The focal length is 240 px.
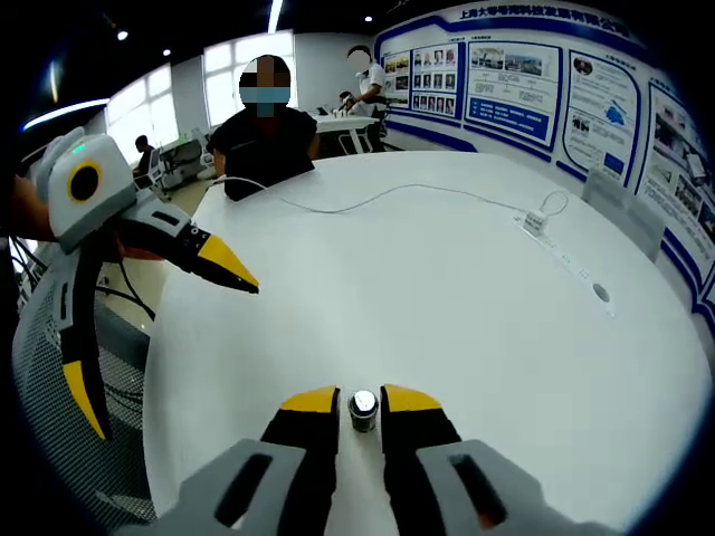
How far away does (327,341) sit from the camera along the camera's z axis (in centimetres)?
19.6

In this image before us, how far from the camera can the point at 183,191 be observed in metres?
3.02

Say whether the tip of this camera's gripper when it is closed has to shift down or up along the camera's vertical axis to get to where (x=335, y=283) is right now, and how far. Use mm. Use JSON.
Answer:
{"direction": "up", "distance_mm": 55}

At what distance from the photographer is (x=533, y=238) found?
0.32m

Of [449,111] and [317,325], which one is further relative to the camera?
[449,111]

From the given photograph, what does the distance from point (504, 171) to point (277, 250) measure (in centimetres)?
74.6

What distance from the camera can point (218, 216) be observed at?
389 mm

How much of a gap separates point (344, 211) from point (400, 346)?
24.9cm

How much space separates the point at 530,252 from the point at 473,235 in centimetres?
9.8

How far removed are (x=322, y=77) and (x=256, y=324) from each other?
4664 mm

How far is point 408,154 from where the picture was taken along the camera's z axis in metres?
0.67

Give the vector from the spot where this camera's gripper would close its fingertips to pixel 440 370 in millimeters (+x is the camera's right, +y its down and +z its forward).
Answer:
(60, 14, 47)

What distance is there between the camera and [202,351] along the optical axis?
18.1cm

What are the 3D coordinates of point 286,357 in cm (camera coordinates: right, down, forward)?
(-6.3, 6.8, 18.3)

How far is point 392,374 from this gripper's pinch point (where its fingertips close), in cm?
5.3

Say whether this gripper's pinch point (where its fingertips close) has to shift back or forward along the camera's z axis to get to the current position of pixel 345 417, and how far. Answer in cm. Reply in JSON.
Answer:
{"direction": "forward", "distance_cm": 2.2}

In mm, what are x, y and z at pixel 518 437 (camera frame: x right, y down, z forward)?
(122, 125, 119)

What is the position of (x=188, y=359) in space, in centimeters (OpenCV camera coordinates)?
(-16.8, 8.0, 17.2)

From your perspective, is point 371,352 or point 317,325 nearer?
point 371,352

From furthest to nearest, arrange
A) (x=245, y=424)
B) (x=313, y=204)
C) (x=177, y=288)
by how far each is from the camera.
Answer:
1. (x=313, y=204)
2. (x=177, y=288)
3. (x=245, y=424)

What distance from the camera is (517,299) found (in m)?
0.22

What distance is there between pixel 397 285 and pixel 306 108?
14.769ft

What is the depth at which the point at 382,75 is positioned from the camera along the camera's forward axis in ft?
5.81

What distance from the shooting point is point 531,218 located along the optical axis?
31.5cm

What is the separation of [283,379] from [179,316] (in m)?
0.16

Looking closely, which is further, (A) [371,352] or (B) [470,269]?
(B) [470,269]

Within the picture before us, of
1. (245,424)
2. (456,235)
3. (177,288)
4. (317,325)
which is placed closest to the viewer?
(245,424)
